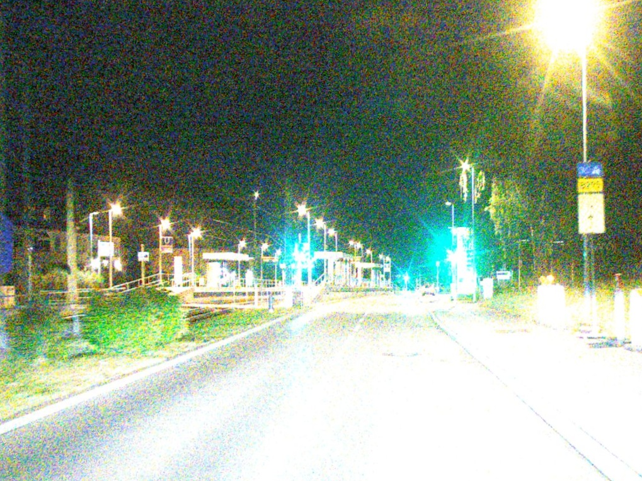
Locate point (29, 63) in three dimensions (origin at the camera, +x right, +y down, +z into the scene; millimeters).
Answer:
(-4466, -2584, 16265)

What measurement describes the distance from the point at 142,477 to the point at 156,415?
3.77m

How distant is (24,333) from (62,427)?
17.5 ft

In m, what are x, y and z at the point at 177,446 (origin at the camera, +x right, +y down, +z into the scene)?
(-1.33, 1.83, 9.57)

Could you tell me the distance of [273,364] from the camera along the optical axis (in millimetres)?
18846

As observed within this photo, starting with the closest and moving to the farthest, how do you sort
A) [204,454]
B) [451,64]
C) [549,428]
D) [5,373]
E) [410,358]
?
1. [204,454]
2. [549,428]
3. [5,373]
4. [410,358]
5. [451,64]

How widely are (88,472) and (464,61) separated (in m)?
36.9

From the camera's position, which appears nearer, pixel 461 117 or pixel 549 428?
pixel 549 428

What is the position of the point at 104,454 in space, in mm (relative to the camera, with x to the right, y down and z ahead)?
(-1925, 1821, 9233)

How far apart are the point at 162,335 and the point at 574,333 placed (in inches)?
436

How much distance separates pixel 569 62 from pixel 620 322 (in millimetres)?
22996

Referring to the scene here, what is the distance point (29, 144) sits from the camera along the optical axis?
53.4ft

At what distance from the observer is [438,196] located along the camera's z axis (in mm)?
76387

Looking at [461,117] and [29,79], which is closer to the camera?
[29,79]

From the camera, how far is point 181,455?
9207mm

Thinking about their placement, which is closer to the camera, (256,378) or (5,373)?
(5,373)

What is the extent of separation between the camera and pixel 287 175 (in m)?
47.9

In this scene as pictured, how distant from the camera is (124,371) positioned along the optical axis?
16082 mm

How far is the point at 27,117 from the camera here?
16234 mm

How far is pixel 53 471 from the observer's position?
8.35 m

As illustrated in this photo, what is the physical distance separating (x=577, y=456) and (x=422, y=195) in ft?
224

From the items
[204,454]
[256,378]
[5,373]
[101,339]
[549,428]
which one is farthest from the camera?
[101,339]

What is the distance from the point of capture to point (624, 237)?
1933 inches
